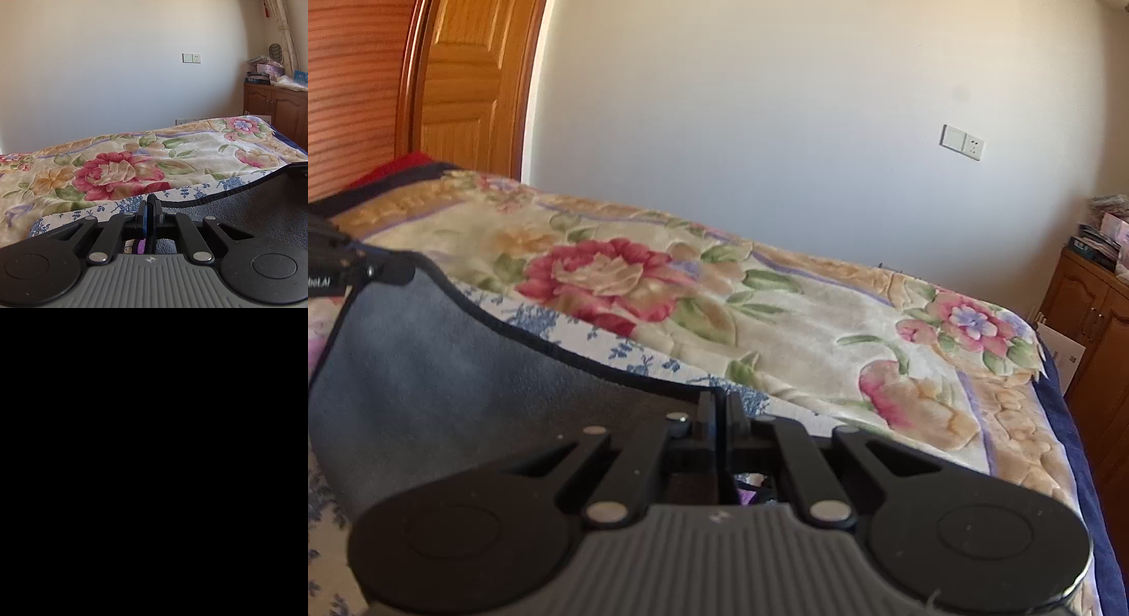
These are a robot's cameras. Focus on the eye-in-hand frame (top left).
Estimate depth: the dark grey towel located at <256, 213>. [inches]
7.3 in
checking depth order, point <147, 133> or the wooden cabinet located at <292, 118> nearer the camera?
Point <147, 133>
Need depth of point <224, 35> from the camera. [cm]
128.9 cm
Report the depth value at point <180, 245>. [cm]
7.3 cm
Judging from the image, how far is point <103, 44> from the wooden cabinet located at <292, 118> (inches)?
61.8 in
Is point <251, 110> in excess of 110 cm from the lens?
Yes
